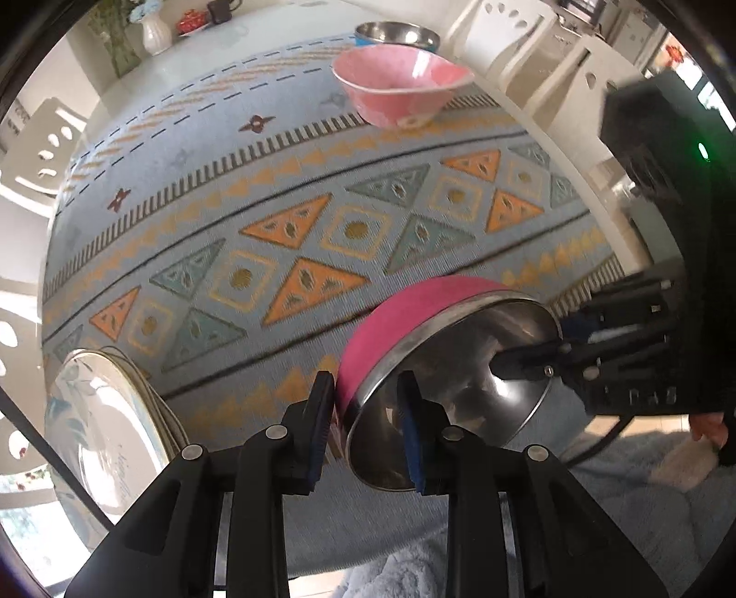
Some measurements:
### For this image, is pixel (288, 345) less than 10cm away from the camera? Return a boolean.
False

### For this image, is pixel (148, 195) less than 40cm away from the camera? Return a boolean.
True

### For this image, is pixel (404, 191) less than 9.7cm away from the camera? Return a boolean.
False

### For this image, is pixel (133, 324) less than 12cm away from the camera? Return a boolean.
False

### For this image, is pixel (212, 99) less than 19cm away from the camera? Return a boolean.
False

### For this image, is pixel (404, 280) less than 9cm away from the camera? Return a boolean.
False

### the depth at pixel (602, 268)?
Roughly 21.7cm.

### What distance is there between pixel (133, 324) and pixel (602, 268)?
About 45.9cm.

